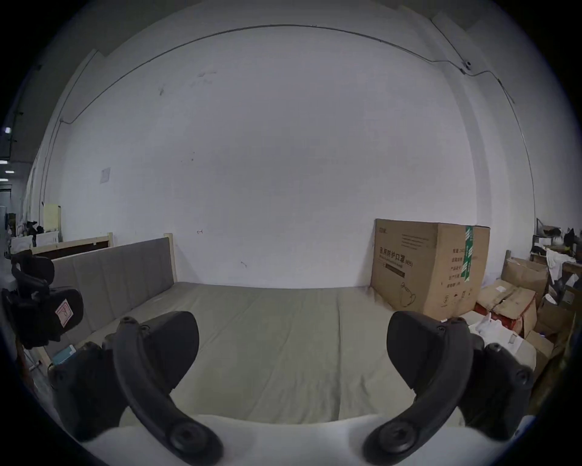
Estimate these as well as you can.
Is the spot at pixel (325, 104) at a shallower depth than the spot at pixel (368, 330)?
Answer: no
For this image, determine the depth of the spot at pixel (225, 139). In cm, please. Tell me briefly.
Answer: Maybe 106.6 cm.
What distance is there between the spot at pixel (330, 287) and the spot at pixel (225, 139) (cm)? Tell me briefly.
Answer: Straight line: 130.1 cm.
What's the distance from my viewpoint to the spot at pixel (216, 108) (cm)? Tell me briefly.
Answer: Roughly 103.6 cm from the viewpoint.
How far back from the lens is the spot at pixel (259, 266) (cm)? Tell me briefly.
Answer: Around 115.5 cm.
